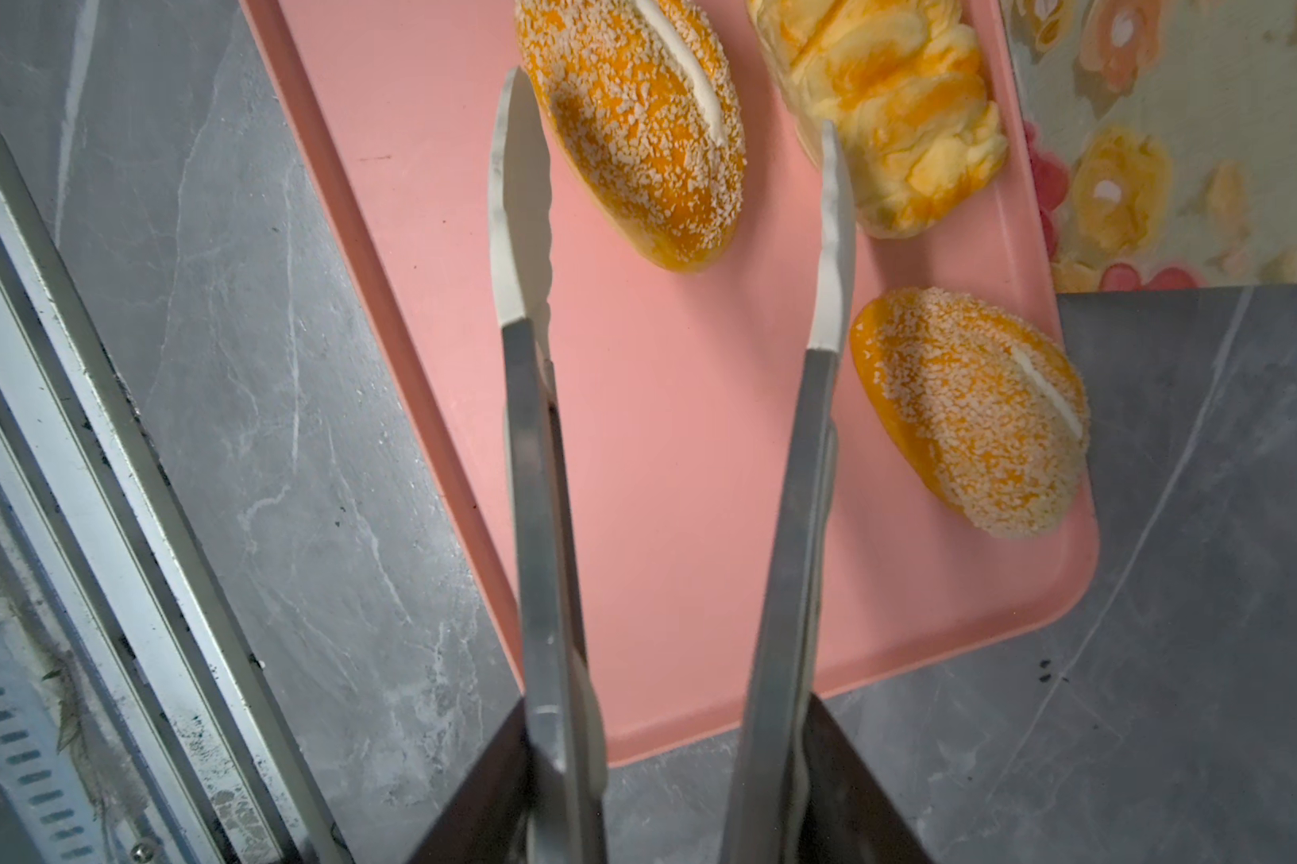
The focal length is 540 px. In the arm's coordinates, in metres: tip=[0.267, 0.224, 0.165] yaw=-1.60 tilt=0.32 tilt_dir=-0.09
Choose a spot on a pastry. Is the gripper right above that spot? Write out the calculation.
Pastry: at (974, 388)
Going straight down, the gripper lands at: (651, 480)
Error right in the picture ≈ 0.113 m
Error up in the picture ≈ 0.044 m
Picture right, in the arm's axes = (cos(yaw), sin(yaw)) = (cos(-1.60), sin(-1.60)) = (-0.029, -1.000)
Picture up, in the arm's axes = (-sin(yaw), cos(yaw)) = (1.000, -0.029)
Move = error right × picture right + error up × picture up = 0.113 × (-0.029, -1.000) + 0.044 × (1.000, -0.029) = (0.041, -0.114) m
New position = tip + move = (0.267, 0.224) + (0.041, -0.114) = (0.308, 0.110) m
Distance to move = √(0.041² + (-0.114)²) = 0.121 m
Lined up (within 0.02 m)? 0.121 ≥ 0.02, so no
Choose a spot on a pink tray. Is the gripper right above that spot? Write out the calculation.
Pink tray: at (387, 44)
Going straight down, the gripper lands at: (651, 480)
Error right in the picture ≈ -0.105 m
Error up in the picture ≈ 0.170 m
Picture right, in the arm's axes = (cos(yaw), sin(yaw)) = (cos(-1.60), sin(-1.60)) = (-0.029, -1.000)
Picture up, in the arm's axes = (-sin(yaw), cos(yaw)) = (1.000, -0.029)
Move = error right × picture right + error up × picture up = -0.105 × (-0.029, -1.000) + 0.170 × (1.000, -0.029) = (0.173, 0.100) m
New position = tip + move = (0.267, 0.224) + (0.173, 0.100) = (0.440, 0.324) m
Distance to move = √(0.173² + 0.100²) = 0.200 m
Lined up (within 0.02 m)? 0.200 ≥ 0.02, so no
